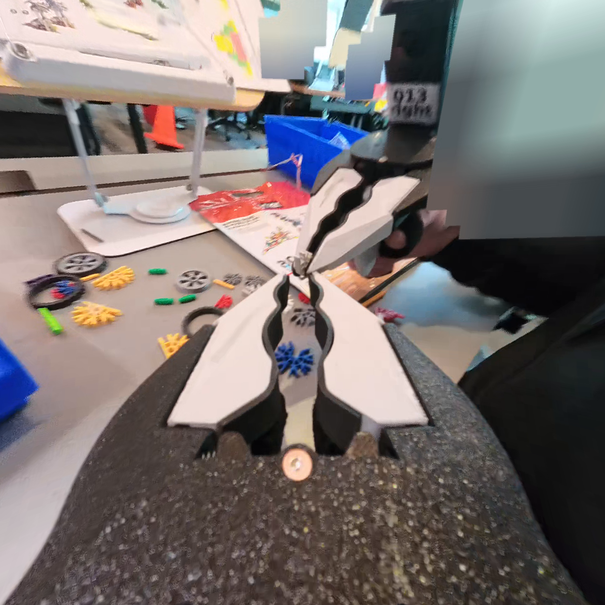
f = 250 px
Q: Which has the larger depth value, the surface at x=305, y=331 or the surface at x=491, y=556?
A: surface at x=305, y=331
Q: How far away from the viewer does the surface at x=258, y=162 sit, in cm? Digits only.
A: 67.6
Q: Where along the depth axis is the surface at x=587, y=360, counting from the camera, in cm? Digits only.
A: 19.1
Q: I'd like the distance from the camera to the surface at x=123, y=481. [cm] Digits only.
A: 5.2
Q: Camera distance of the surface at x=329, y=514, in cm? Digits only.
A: 4.5
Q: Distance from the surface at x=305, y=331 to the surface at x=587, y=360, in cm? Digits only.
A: 22.6
